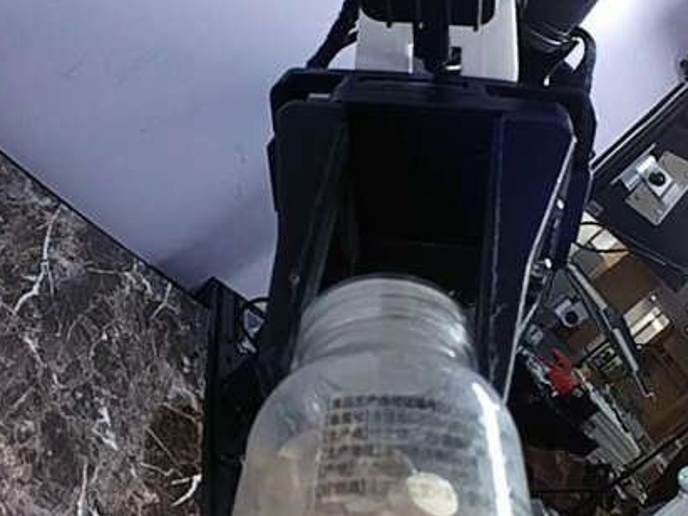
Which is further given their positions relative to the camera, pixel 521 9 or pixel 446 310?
pixel 521 9

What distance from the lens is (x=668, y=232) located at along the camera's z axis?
0.760 m

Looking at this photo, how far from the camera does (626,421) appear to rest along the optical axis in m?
4.305

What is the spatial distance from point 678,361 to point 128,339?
5671 millimetres

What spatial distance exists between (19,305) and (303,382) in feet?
1.552

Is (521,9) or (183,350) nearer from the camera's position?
(521,9)

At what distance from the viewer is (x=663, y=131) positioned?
776 millimetres

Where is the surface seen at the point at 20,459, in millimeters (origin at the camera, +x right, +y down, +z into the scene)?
(-243, 152, 368)

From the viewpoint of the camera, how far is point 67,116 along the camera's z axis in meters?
0.644

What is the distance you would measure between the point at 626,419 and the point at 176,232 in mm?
4612

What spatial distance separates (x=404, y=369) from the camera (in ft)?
0.307

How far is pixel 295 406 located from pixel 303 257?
0.051 meters

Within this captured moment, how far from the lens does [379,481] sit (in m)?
0.075

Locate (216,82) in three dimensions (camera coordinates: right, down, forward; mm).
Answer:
(-154, -208, 657)

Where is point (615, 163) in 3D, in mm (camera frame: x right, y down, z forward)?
(407, -141, 792)

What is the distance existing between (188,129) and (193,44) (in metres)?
0.108

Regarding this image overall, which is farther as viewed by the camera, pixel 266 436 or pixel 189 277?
pixel 189 277

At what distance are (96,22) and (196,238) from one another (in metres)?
0.314

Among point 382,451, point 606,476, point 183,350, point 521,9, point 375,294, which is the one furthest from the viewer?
point 606,476

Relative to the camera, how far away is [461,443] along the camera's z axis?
3.24 inches

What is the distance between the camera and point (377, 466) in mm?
77

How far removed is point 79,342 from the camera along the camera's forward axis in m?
0.507

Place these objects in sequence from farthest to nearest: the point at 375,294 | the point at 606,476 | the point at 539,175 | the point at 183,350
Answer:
the point at 606,476 > the point at 183,350 > the point at 539,175 > the point at 375,294
